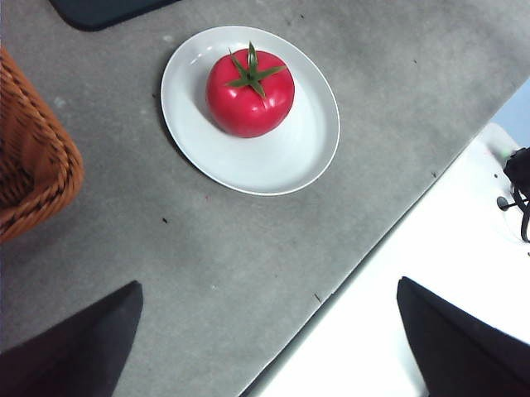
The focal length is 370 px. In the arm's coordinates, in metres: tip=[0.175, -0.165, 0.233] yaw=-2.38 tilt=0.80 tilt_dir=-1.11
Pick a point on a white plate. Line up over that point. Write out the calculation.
White plate: at (275, 163)
Where the gripper would land: (196, 331)
Gap right in the picture ≈ 0.067 m
Gap up in the picture ≈ 0.164 m
Picture right, in the arm's axes = (cos(yaw), sin(yaw)) = (cos(-2.38), sin(-2.38)) = (-0.724, -0.690)
Picture up, in the arm's axes = (-sin(yaw), cos(yaw)) = (0.690, -0.724)
Move = gap right × picture right + gap up × picture up = 0.067 × (-0.724, -0.690) + 0.164 × (0.690, -0.724) = (0.065, -0.165) m
Goal = tip + move = (0.175, -0.165) + (0.065, -0.165) = (0.240, -0.330) m
Length of the move = √(0.065² + (-0.165)²) = 0.177 m
Lined up already (within 0.02 m)? 0.177 ≥ 0.02, so no
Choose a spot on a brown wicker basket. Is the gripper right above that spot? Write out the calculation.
Brown wicker basket: at (41, 163)
Where the gripper would land: (196, 331)
Gap right in the picture ≈ -0.125 m
Gap up in the picture ≈ 0.109 m
Picture right, in the arm's axes = (cos(yaw), sin(yaw)) = (cos(-2.38), sin(-2.38)) = (-0.724, -0.690)
Picture up, in the arm's axes = (-sin(yaw), cos(yaw)) = (0.690, -0.724)
Move = gap right × picture right + gap up × picture up = -0.125 × (-0.724, -0.690) + 0.109 × (0.690, -0.724) = (0.166, 0.007) m
Goal = tip + move = (0.175, -0.165) + (0.166, 0.007) = (0.341, -0.158) m
Length of the move = √(0.166² + 0.007²) = 0.166 m
Lined up (within 0.02 m)? 0.166 ≥ 0.02, so no
